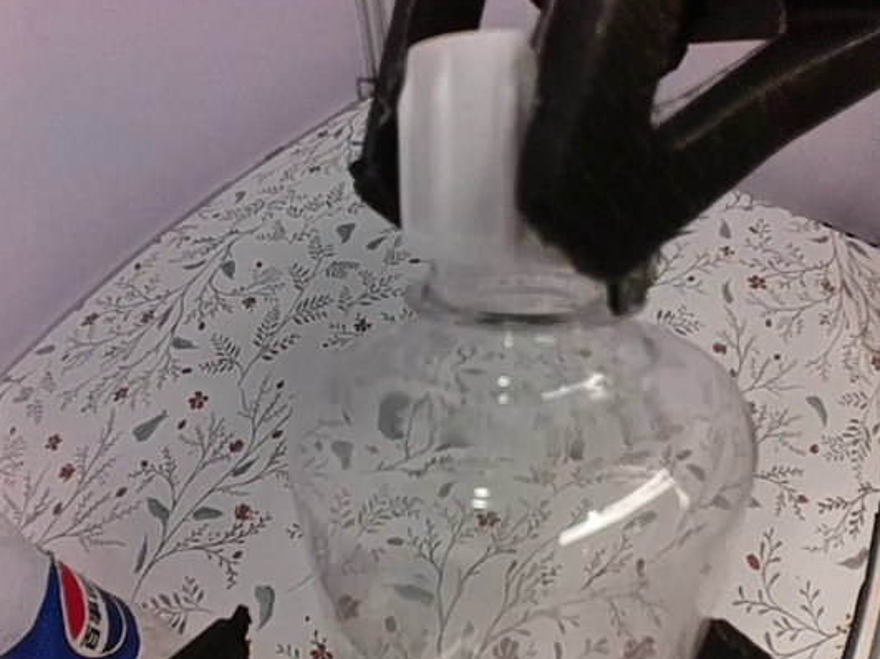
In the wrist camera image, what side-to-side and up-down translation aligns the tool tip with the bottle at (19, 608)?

It needs 0.168m left and 0.059m down.

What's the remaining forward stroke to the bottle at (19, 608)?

0.036m ahead.

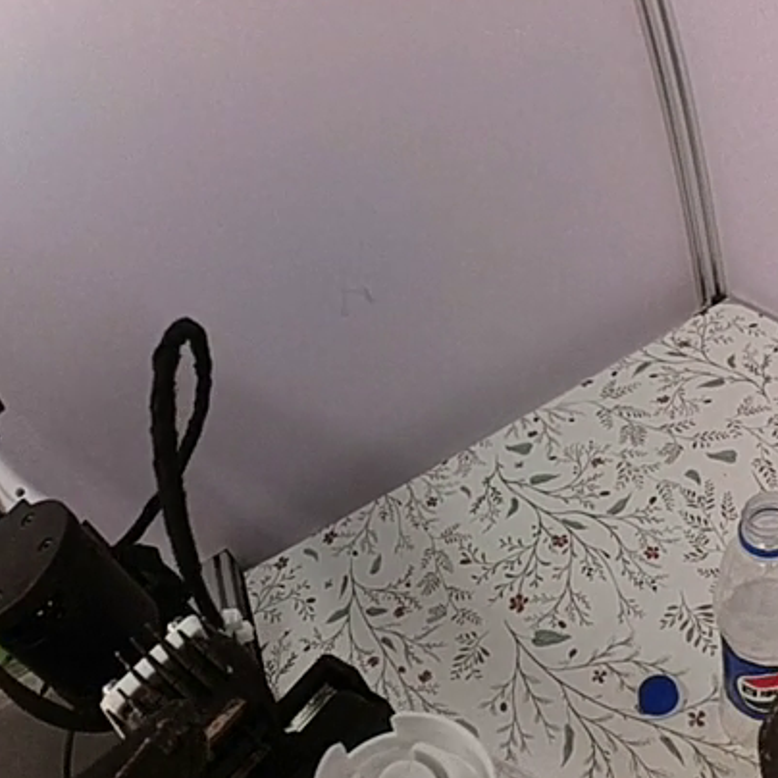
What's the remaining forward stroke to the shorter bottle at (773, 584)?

0.151m ahead.

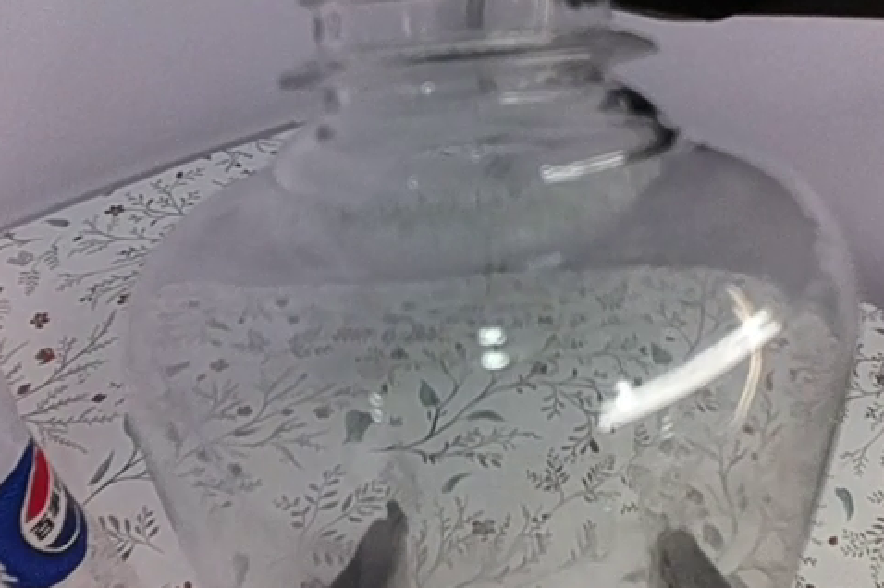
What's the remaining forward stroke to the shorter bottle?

0.038m ahead.

